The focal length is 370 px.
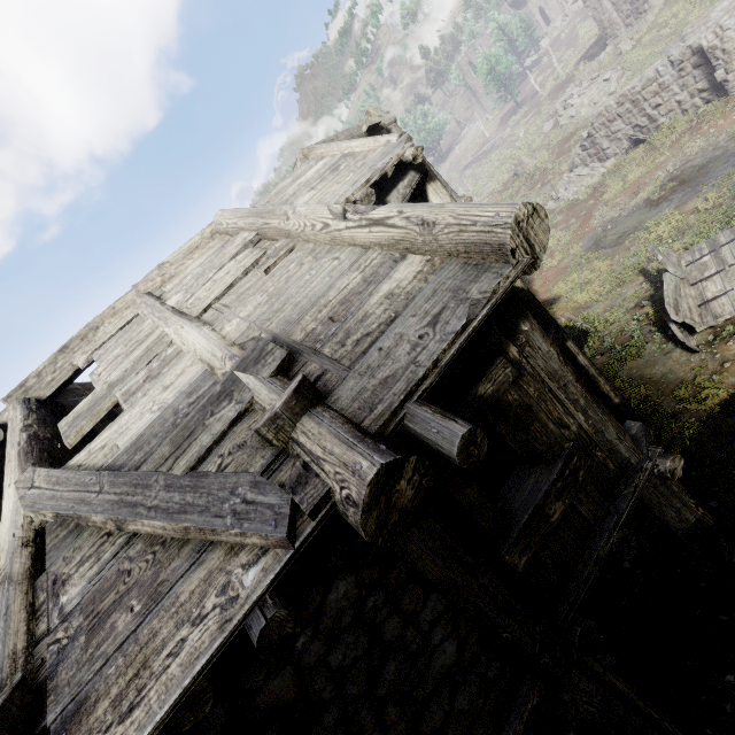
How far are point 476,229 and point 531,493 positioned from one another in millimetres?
2553

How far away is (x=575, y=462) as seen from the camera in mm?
3699

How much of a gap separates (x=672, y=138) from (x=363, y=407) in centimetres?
2053

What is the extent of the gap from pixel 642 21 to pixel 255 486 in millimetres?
37679

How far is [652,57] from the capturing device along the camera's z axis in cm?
2211

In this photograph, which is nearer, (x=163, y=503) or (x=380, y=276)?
(x=163, y=503)

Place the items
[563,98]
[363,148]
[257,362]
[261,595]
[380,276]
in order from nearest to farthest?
[261,595]
[257,362]
[380,276]
[363,148]
[563,98]

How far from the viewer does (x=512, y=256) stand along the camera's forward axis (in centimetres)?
280

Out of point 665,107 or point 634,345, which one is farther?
point 665,107

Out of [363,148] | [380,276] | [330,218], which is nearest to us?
[380,276]

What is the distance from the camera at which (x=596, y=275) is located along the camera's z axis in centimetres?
1276

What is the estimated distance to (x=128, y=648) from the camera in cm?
218

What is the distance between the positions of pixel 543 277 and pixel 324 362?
1595 cm

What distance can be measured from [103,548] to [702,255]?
11824 mm

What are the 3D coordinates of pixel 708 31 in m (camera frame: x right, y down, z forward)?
(11.95, -11.79, 12.90)

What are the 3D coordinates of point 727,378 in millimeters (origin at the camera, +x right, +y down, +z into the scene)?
(6751, 205, 6891)

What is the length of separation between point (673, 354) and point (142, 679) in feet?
33.2

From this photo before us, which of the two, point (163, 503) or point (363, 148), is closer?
point (163, 503)

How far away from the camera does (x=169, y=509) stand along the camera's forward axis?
2.61m

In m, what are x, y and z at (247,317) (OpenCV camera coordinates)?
(-1.40, -0.58, 4.29)

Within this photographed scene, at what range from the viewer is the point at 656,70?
14.8 m

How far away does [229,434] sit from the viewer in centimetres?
298

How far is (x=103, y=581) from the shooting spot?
2609 millimetres
